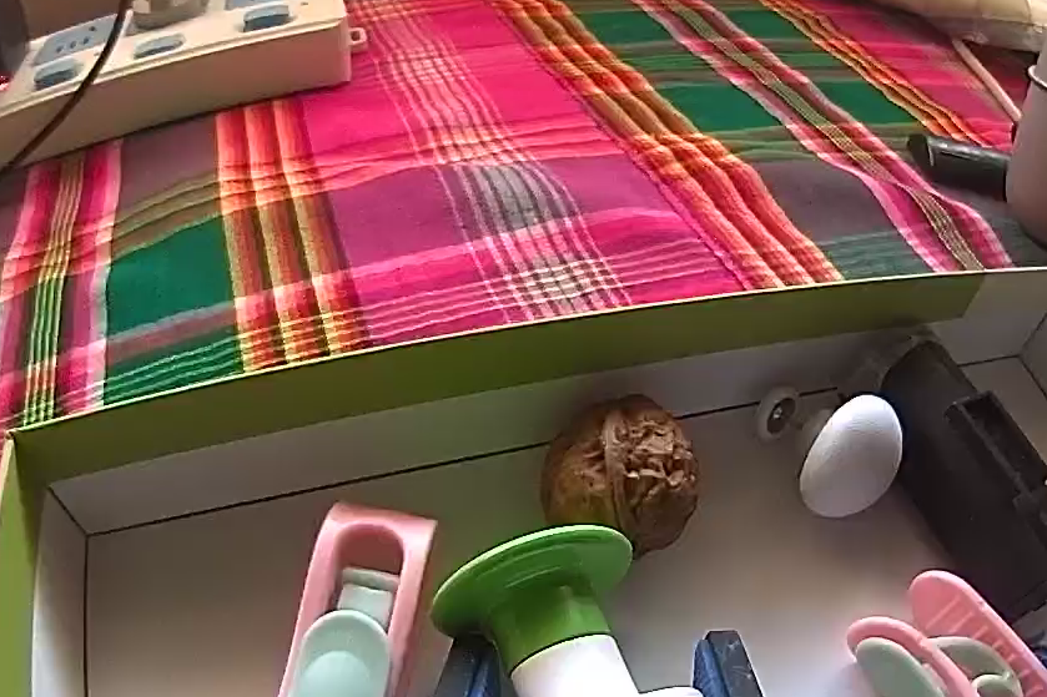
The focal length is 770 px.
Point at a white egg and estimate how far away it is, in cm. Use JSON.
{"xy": [850, 455], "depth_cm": 13.8}
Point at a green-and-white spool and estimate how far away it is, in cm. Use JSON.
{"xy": [563, 655], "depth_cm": 10.5}
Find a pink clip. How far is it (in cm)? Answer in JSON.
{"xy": [351, 648], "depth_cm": 10.5}
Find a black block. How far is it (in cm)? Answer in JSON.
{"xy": [987, 486], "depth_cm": 13.8}
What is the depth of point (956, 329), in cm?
16.7
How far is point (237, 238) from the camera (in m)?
0.186
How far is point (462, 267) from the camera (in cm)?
18.7
